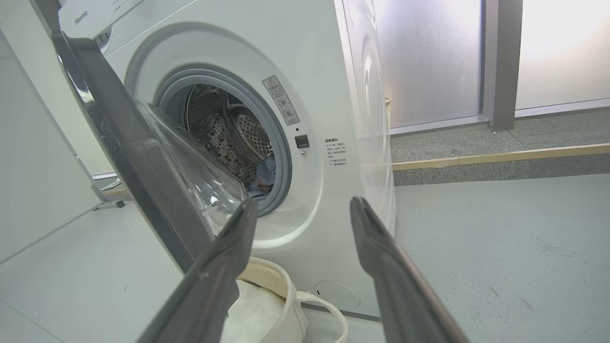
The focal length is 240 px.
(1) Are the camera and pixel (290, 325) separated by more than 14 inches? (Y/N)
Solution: Y.
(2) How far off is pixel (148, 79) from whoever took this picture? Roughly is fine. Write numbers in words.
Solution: Eighteen inches.
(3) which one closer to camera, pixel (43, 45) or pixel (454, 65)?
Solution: Pixel (454, 65).
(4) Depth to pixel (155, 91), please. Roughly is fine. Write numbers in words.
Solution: Eighteen inches.
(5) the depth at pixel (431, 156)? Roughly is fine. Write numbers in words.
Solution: Thirty-six inches.
